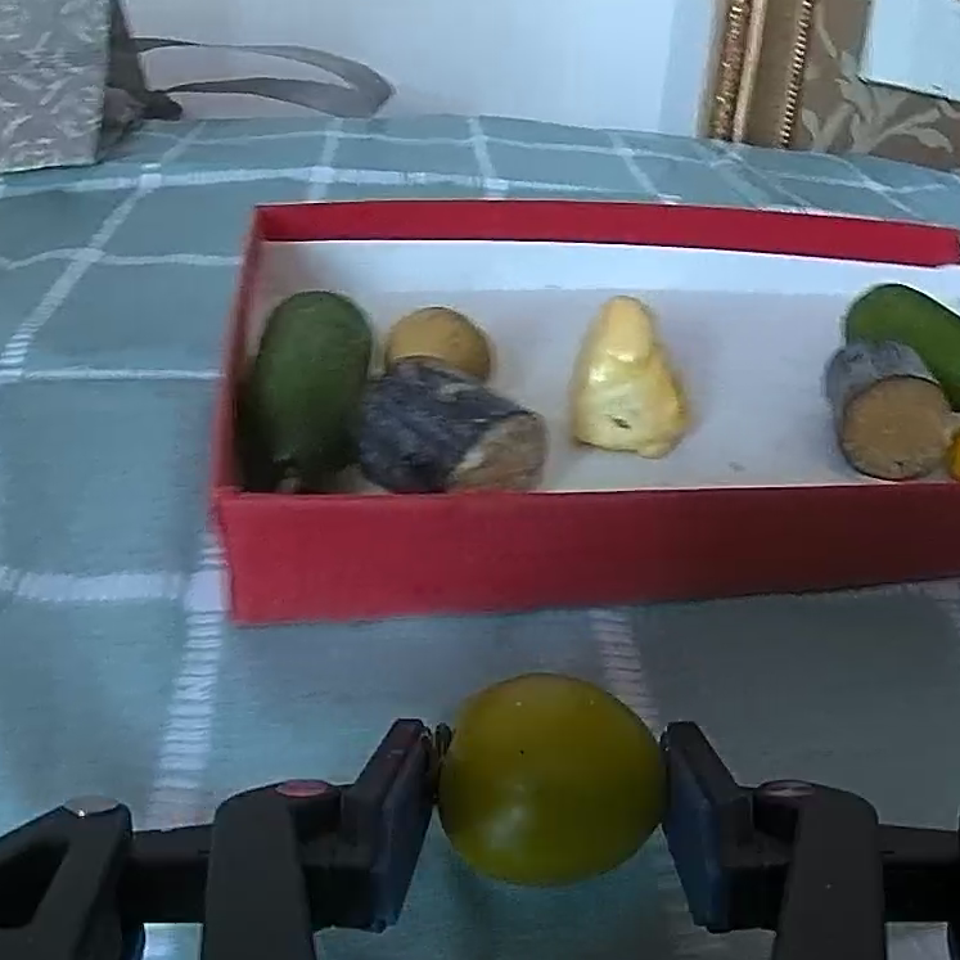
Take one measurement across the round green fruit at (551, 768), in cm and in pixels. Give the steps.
Actual span ≈ 3.2 cm
Opposite edges: (551, 674), (551, 886)
Span in pixels = 886 - 674 = 212 px
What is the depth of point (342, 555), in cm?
19.3
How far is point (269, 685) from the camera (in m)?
0.189
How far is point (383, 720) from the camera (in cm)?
18.5
